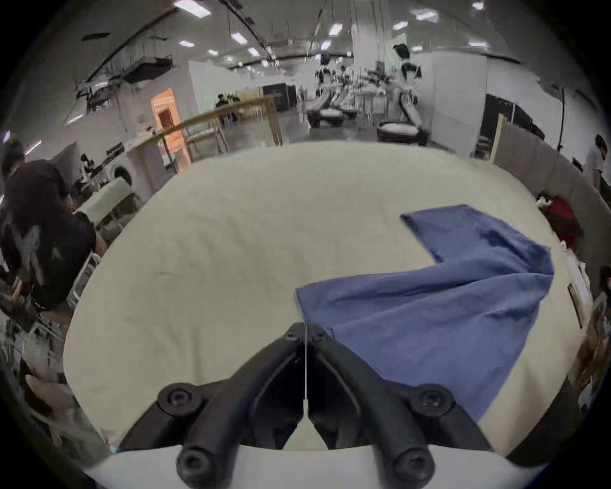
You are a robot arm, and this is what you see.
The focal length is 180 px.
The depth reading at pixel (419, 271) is 230 mm.
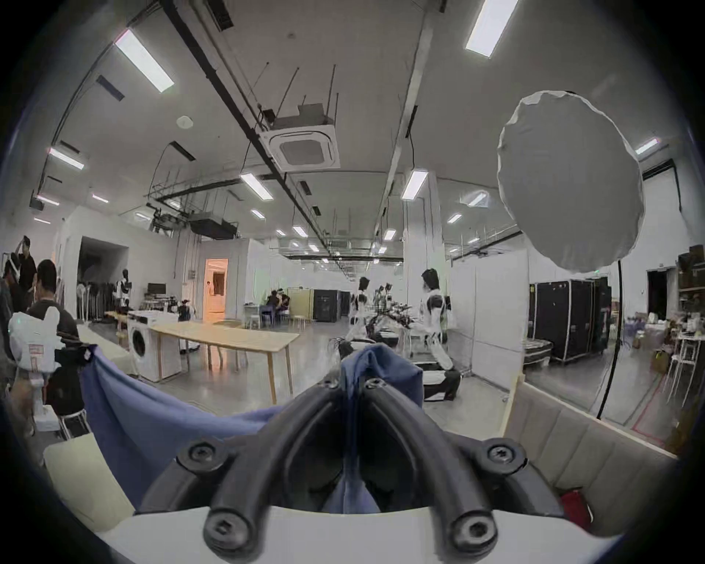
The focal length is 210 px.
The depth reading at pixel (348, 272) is 8577 mm.
